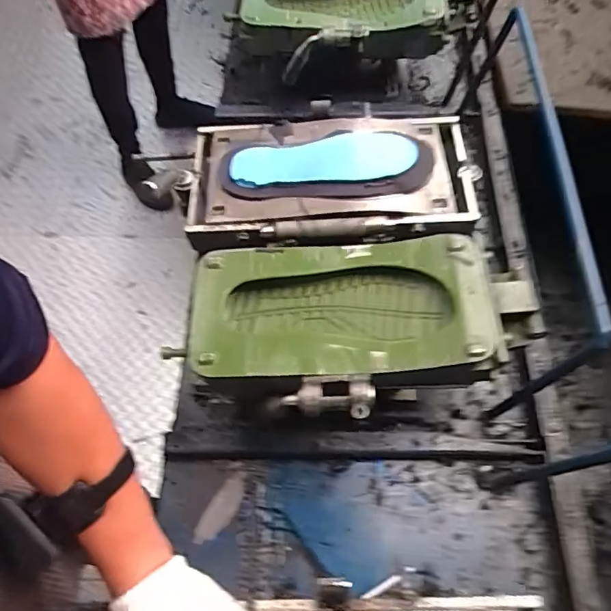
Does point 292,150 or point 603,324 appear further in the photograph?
point 292,150

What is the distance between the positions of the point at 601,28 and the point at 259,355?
1.073 m

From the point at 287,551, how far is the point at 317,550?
0.037m

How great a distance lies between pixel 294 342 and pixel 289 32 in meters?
0.581

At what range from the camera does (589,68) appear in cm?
105.1

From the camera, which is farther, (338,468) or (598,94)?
(598,94)

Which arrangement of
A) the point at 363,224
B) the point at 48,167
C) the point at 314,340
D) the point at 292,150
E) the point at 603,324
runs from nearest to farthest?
the point at 603,324 → the point at 314,340 → the point at 363,224 → the point at 292,150 → the point at 48,167

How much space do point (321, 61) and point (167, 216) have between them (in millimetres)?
900

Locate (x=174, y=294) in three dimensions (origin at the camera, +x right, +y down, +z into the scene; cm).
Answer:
(-41.6, -3.4, 166.3)

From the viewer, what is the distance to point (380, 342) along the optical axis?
0.596 m

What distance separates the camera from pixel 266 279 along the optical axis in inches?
25.20

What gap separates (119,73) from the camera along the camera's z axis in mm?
1615

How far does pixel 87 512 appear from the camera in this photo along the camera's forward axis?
423mm

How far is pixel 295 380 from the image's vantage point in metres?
0.569

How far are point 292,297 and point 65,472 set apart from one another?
33.3 cm

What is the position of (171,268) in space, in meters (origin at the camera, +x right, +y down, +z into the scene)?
(-0.437, -0.122, 1.713)

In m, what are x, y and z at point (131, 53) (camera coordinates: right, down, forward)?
(-0.675, -0.978, 2.032)

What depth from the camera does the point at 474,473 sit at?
2.221ft

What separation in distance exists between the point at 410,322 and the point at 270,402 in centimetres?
18.7

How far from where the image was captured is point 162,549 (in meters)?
0.464

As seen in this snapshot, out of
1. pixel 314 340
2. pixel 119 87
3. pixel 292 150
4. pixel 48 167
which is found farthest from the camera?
pixel 48 167

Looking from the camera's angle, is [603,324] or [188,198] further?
[188,198]

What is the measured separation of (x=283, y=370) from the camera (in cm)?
57.2
